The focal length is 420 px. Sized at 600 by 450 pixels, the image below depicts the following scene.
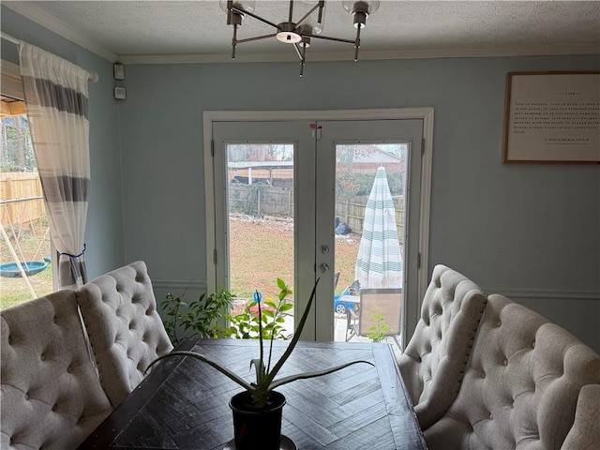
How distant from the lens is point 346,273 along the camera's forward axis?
115 inches

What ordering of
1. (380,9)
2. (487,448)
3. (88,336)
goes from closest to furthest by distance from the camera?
(487,448) → (88,336) → (380,9)

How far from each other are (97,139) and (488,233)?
267 centimetres

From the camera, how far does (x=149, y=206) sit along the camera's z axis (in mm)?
3012

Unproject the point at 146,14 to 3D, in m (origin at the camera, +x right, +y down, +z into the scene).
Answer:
(-0.80, -1.09, 2.17)

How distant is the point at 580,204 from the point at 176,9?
8.92 feet

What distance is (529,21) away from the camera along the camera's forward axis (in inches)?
87.9

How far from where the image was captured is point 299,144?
285cm

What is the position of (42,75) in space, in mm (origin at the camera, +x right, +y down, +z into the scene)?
(-1290, -750, 2088)

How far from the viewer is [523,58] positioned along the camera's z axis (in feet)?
8.79

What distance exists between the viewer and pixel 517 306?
56.0 inches

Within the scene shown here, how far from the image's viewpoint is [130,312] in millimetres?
1794

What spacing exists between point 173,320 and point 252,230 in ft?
2.85

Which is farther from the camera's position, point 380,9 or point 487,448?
point 380,9

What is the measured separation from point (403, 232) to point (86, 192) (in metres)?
2.01

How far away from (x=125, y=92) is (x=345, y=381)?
2457mm

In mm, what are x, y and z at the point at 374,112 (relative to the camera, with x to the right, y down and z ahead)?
(496, -751, 2770)

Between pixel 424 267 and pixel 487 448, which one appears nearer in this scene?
pixel 487 448

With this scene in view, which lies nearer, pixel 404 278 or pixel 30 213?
pixel 30 213

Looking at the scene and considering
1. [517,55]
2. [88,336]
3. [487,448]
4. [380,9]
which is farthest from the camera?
[517,55]

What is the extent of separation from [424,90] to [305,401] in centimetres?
216

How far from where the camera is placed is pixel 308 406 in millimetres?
1386

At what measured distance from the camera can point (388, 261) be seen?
114 inches
